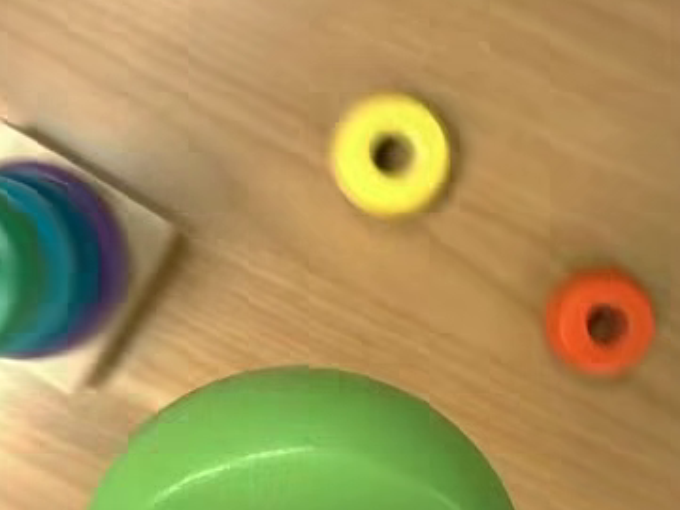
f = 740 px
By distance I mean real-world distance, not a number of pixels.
Operator: Between the spot at (x=129, y=318) and the spot at (x=611, y=405), what's the distance?
Robot: 21.5 cm
Operator: What is the Euclidean distance between the spot at (x=242, y=151) and the spot at (x=80, y=241)?
Robot: 8.8 cm
Operator: Camera-to-spot at (x=605, y=439) range?
Robot: 32.5 cm
Operator: Looking at this photo, what's the depth of the spot at (x=370, y=42)?
Robot: 31.6 cm
Operator: Quick one: depth of the spot at (x=242, y=151)?
Robot: 31.5 cm
